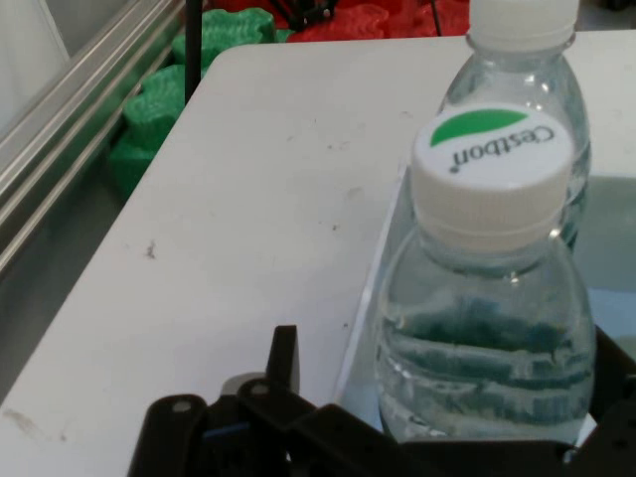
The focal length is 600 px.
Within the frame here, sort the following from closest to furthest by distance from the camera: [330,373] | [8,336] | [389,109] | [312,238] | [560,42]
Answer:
1. [560,42]
2. [330,373]
3. [312,238]
4. [389,109]
5. [8,336]

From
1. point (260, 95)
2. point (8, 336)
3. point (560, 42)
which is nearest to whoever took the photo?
point (560, 42)

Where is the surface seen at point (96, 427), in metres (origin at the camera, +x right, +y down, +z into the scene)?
(-0.112, 0.096, 0.307)

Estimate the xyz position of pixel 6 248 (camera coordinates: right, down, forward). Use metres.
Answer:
(-0.260, 0.009, 0.507)

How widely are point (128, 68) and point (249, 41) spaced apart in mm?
148

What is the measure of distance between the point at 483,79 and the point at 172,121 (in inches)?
19.04

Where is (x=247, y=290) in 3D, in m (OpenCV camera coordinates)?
(-0.042, 0.032, 0.362)

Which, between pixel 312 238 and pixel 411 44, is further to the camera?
pixel 411 44

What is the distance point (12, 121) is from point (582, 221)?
537mm

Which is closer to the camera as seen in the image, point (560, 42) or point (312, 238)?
point (560, 42)

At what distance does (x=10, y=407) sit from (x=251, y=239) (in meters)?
0.166

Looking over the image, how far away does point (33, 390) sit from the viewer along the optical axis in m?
0.329

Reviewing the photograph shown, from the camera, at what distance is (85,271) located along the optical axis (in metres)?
0.392

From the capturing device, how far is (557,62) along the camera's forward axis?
0.655 ft

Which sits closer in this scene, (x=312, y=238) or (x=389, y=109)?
(x=312, y=238)

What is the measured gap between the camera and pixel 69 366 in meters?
0.338

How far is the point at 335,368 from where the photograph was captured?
31.3cm

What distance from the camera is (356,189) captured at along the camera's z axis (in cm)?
41.8

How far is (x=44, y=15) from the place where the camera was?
2.119ft

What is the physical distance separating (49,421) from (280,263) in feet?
0.501

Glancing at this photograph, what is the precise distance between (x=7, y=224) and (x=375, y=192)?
31.1 centimetres

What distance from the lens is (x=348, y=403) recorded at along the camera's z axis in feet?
0.714

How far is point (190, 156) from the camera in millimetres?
475
